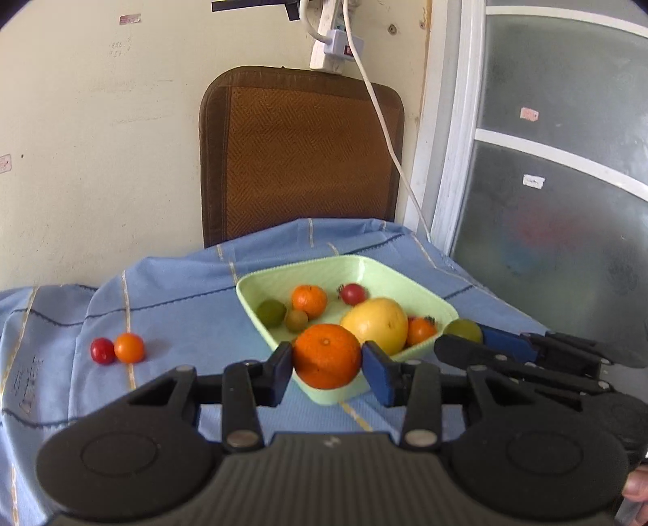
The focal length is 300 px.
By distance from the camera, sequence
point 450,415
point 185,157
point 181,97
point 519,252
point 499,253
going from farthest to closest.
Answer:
point 499,253, point 519,252, point 185,157, point 181,97, point 450,415

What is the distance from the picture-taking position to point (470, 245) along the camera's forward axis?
54.4 cm

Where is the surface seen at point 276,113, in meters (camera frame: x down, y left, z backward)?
(-0.230, 0.076, -0.370)

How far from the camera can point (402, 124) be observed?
517mm

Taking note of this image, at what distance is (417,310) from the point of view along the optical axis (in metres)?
0.303

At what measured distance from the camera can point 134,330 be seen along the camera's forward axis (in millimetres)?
275

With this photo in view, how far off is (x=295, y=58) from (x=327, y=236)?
0.985ft

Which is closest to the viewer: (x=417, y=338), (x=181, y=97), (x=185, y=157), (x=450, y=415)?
(x=450, y=415)

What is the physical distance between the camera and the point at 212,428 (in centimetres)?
19.0

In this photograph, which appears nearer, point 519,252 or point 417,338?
point 417,338

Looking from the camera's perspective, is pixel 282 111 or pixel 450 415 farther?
pixel 282 111

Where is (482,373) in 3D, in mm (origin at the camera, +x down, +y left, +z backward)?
(32, -51, -88)

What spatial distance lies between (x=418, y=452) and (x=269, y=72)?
1.436ft

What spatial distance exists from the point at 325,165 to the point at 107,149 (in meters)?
0.334

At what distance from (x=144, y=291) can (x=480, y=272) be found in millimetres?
570

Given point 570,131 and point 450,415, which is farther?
point 570,131

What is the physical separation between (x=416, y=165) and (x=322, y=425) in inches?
21.41

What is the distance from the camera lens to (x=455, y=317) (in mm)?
258

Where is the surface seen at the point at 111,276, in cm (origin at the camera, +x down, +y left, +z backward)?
(-0.3, 32.8, -36.3)

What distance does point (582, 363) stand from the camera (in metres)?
0.143

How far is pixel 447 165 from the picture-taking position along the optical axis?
0.544 meters

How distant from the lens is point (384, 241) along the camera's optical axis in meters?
0.504

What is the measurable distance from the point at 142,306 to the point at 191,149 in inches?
8.62
